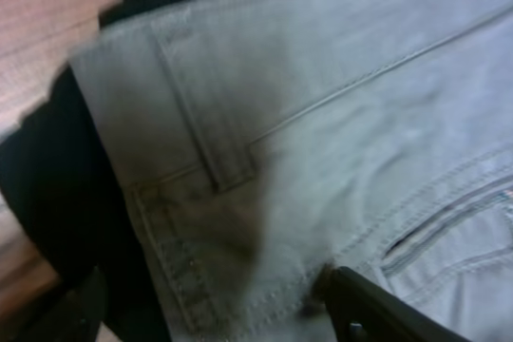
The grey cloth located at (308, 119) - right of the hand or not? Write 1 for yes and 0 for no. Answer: 1
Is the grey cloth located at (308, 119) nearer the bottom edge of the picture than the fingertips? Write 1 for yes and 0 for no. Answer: 0.
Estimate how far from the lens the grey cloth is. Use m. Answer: 0.10 metres.
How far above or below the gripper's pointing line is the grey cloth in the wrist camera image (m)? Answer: Up: 0.05 metres.
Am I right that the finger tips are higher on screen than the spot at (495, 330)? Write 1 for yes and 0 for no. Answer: 1.
